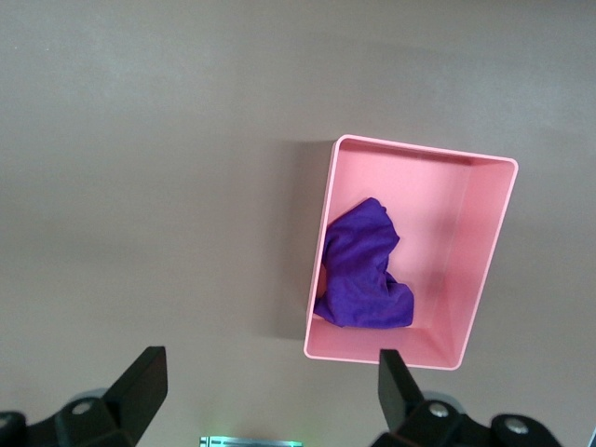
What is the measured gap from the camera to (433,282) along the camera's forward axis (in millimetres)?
616

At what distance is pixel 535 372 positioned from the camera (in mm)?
675

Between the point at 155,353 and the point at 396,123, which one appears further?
the point at 396,123

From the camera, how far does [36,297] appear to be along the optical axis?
1.935 ft

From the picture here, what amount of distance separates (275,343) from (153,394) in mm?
518

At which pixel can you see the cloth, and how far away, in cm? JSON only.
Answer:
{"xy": [362, 271], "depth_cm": 54.8}

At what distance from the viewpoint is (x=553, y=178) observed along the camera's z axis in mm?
576

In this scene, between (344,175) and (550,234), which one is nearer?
(344,175)

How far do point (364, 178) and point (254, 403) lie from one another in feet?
1.498

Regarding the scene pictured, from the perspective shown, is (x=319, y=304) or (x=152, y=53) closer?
(x=152, y=53)

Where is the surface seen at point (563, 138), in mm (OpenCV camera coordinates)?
(413, -136, 560)

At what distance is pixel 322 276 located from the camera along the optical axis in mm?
604

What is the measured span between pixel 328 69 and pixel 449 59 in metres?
0.178

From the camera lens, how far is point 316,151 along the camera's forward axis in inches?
21.58

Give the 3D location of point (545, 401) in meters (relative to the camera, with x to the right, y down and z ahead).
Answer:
(0.477, 0.344, 0.695)

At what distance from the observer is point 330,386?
2.174 ft

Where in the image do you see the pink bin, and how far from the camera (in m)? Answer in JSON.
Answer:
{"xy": [476, 271], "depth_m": 0.527}

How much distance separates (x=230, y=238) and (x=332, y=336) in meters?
0.227

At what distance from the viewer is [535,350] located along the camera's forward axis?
2.173 feet
